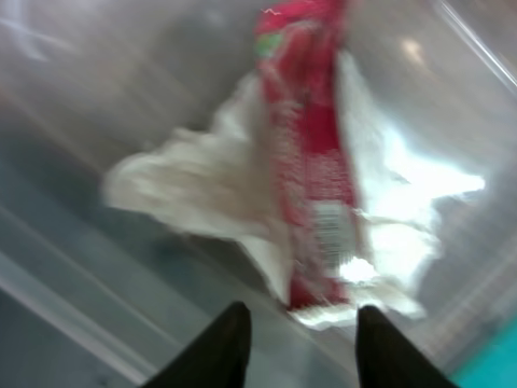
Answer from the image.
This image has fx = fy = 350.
Is the crumpled napkin seen at (x=219, y=194) within a radius of 4 inches around the gripper fingertips?
yes
In the robot's wrist image, does the tool tip move up or down to aim at the red-and-silver snack wrapper seen at (x=309, y=162)?
up
How far in front of the end effector tip, along its axis, is the red-and-silver snack wrapper seen at (x=309, y=162), in inches? Just the number.
2
